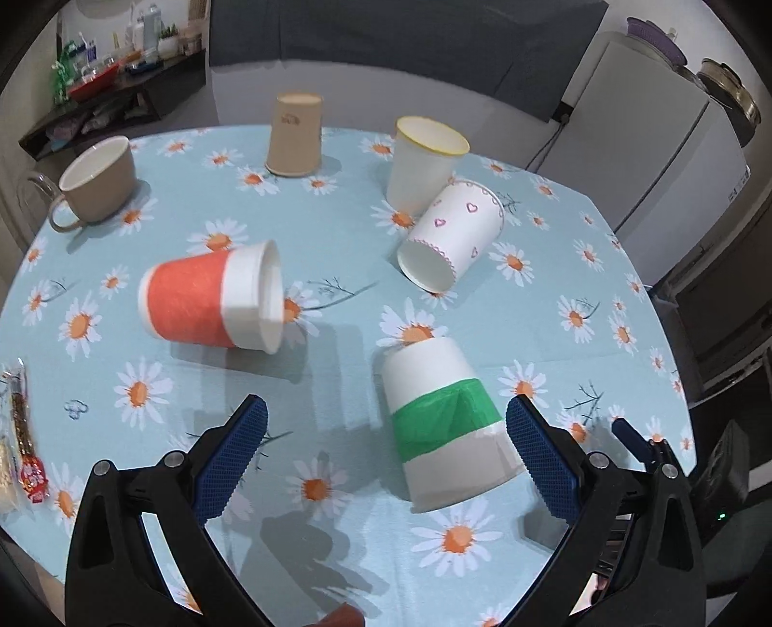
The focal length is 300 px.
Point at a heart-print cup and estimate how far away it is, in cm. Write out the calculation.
Location: (464, 218)
Opposite edges: (425, 212), (476, 258)
Apparent span = √((476 − 425)² + (258 − 212)²) = 69 px
Real span ≈ 5.5 cm
Depth = focal length × real span ÷ apparent span = 300 × 5.5 ÷ 69 = 23.9 cm
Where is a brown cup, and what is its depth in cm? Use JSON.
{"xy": [296, 127], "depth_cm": 25.4}
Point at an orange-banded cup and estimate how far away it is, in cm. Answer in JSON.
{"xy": [223, 299], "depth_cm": 14.2}
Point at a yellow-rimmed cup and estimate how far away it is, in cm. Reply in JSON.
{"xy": [427, 149], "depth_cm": 22.8}
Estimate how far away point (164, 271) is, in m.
0.147
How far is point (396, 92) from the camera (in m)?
0.733
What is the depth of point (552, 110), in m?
0.748
